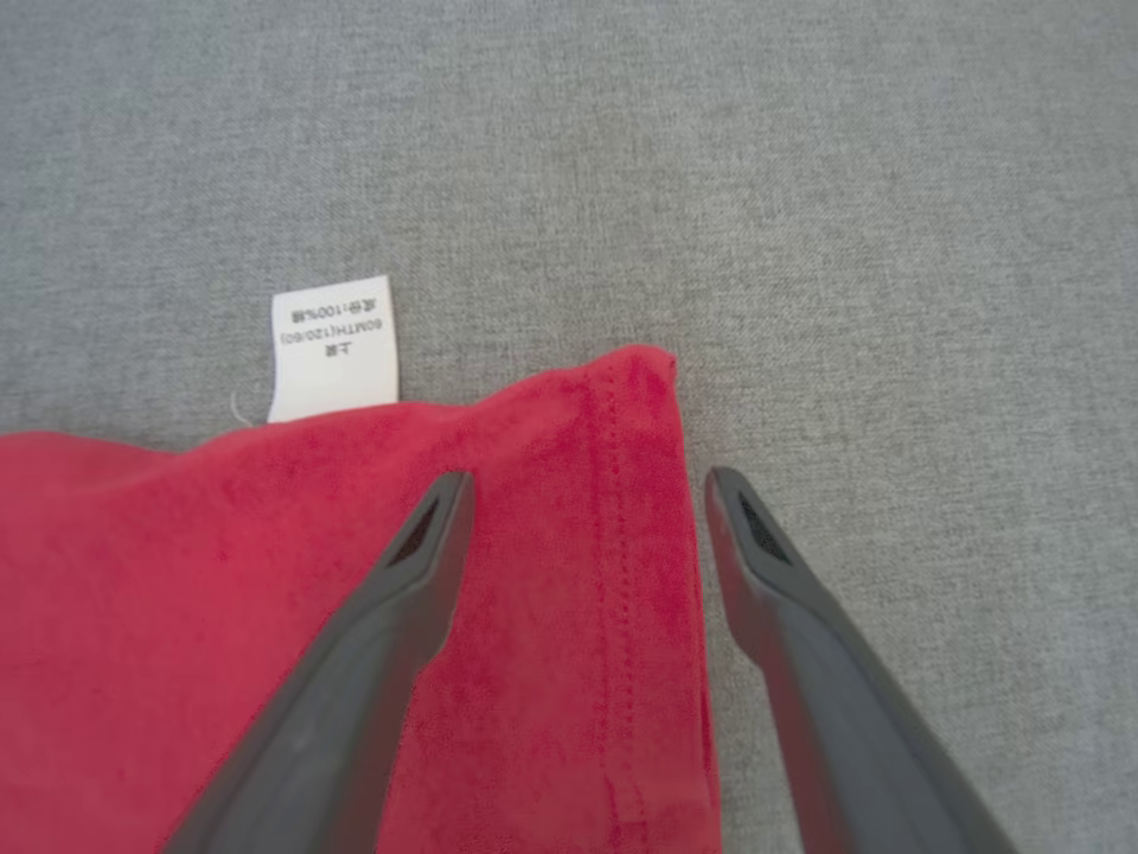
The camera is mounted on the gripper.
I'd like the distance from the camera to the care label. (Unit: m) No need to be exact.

0.13

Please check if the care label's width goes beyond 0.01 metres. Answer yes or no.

yes

